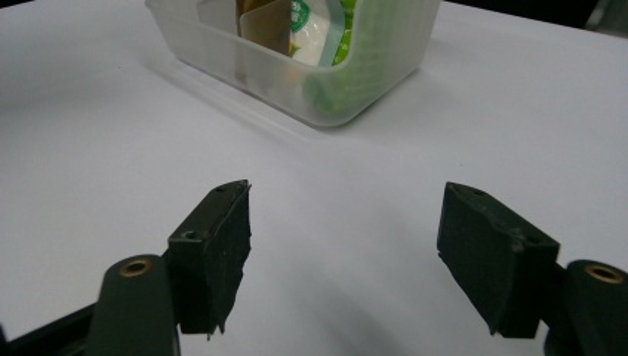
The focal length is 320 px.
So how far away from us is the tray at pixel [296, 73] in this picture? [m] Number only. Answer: 0.196
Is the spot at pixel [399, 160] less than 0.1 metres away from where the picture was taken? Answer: No
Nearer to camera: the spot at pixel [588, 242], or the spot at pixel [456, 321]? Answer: spot at pixel [456, 321]
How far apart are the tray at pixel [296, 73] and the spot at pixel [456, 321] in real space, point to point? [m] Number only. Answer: 0.155
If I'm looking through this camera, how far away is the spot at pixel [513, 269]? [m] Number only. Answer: 0.067
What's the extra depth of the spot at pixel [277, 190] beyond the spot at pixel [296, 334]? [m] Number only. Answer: 0.056
